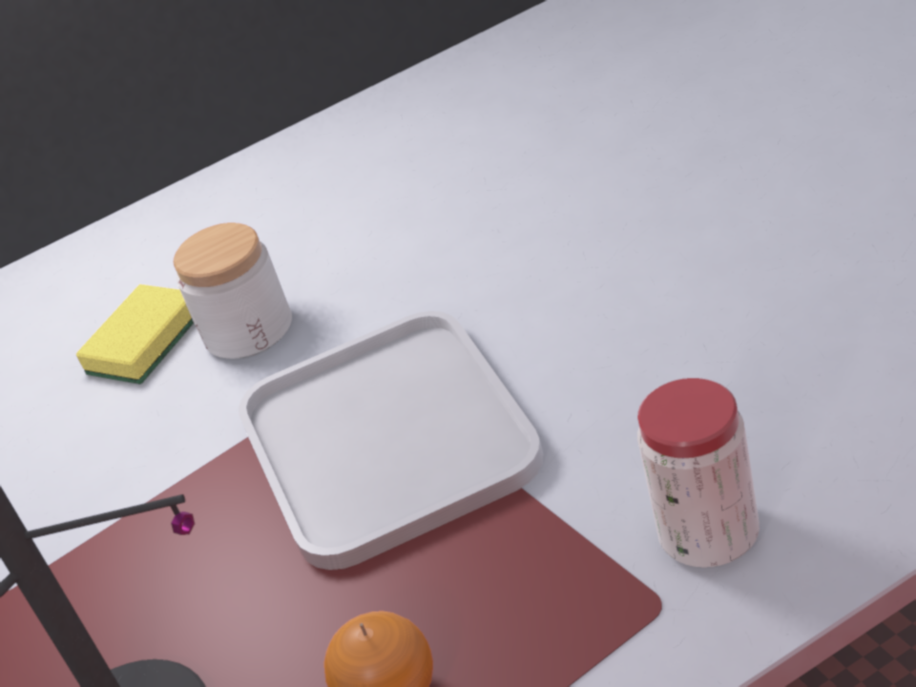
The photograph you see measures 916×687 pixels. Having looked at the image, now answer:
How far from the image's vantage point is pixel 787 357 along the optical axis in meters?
1.185

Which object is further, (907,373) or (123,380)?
(123,380)

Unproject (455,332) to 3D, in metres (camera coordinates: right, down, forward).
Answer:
(-0.002, -0.009, 1.283)

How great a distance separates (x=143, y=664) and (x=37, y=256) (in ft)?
2.065

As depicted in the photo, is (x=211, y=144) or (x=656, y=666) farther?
(x=211, y=144)

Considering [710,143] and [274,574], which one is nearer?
[274,574]

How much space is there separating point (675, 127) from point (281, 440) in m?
0.521

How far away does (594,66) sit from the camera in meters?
1.604

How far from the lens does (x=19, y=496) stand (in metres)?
1.271

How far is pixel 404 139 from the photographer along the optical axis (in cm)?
157.8

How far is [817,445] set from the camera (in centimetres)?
110.5

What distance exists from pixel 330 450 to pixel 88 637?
30.1 cm

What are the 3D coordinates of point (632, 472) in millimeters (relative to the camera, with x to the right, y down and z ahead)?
(131, 97, 1127)

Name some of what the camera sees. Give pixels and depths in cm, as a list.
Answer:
- sponge (136, 335): 136.7 cm
- jar (232, 290): 129.6 cm

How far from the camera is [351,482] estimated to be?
1.183 metres

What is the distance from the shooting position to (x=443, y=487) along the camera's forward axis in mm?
1155

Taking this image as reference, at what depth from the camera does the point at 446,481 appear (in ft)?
3.804

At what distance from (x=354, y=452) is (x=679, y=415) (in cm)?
32.4
